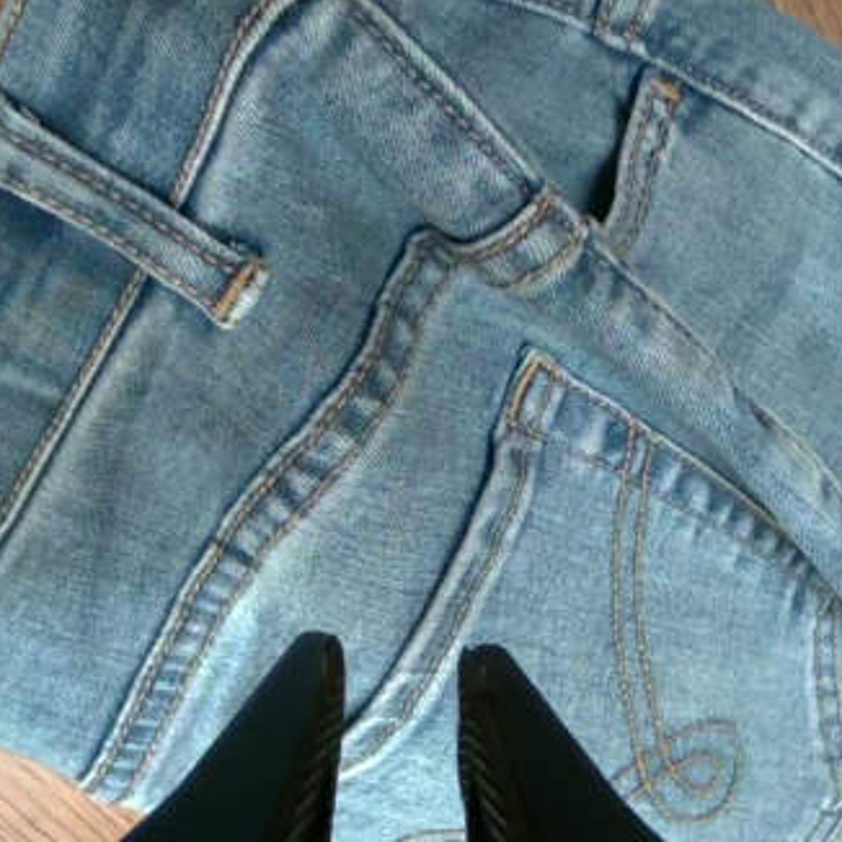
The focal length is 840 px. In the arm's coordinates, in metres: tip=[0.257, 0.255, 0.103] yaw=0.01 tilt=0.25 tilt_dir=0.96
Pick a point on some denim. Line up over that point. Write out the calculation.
Denim: at (468, 313)
Where the gripper would land: (344, 444)
Gap right in the picture ≈ 0.027 m
Gap up in the picture ≈ 0.026 m
Picture right, in the arm's axes = (cos(yaw), sin(yaw)) = (cos(0.01), sin(0.01)) = (1.000, 0.010)
Picture up, in the arm's axes = (-sin(yaw), cos(yaw)) = (-0.010, 1.000)
Move = gap right * picture right + gap up * picture up = 0.027 * (1.000, 0.010) + 0.026 * (-0.010, 1.000) = (0.027, 0.026) m
Goal = tip + move = (0.257, 0.255) + (0.027, 0.026) = (0.284, 0.281) m
Length of the move = sqrt(0.027^2 + 0.026^2) = 0.037 m
Lined up to begin with (within 0.02 m)? 0.037 >= 0.02, so no
